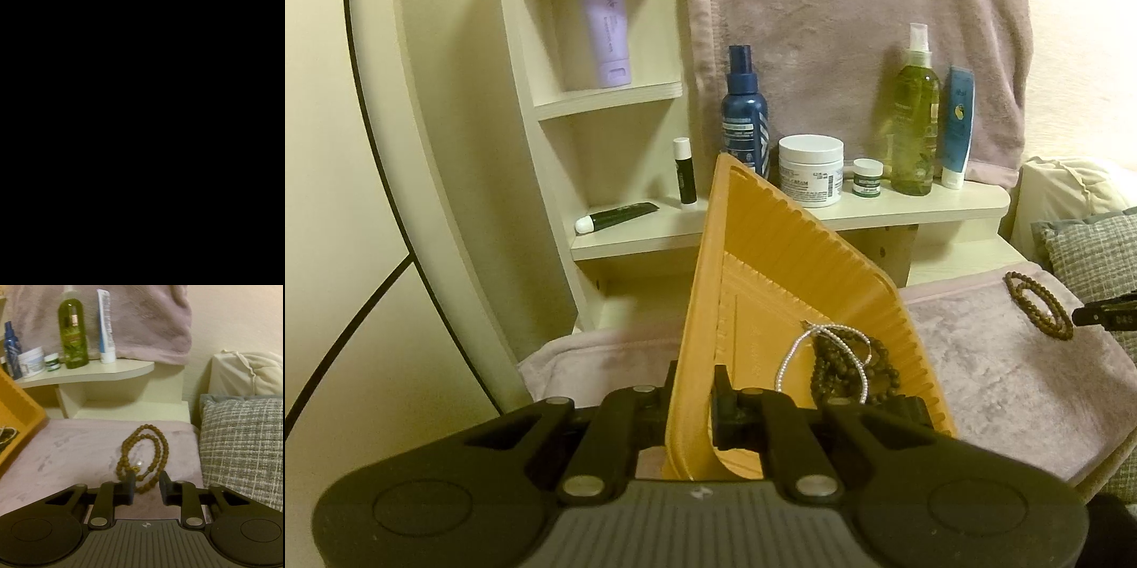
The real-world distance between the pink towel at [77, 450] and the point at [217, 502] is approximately 8.5 inches.
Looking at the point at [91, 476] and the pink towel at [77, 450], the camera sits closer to the point at [91, 476].
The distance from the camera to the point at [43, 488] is 7.0 inches.
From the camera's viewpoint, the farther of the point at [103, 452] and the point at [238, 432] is the point at [103, 452].
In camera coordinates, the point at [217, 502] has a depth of 2.5 inches.
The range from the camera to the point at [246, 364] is 8.1 inches.
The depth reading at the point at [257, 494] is 4.3 inches.
